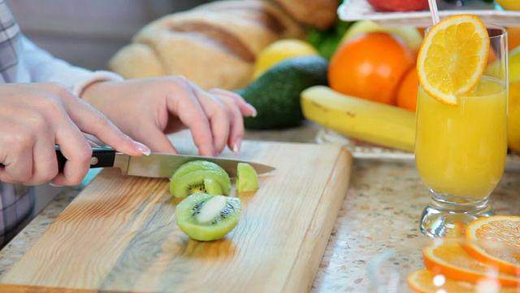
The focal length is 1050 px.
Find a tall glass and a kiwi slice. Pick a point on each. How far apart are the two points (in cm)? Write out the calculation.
Tall glass: pixel (464, 146), depth ≈ 75.4 cm
Kiwi slice: pixel (207, 216), depth ≈ 74.2 cm
Gap in the image plane ≈ 18.9 cm
Depth gap = 75.4 - 74.2 = 1.2 cm
Total distance = √(gap in the image plane² + depth gap²) = √(18.9² + 1.2²) = 18.9 cm
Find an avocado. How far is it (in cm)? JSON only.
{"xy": [283, 92], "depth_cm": 106.0}
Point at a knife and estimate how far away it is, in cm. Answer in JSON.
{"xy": [155, 163], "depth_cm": 83.7}
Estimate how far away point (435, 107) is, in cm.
75.7
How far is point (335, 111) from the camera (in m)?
0.950
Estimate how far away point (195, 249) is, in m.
0.727
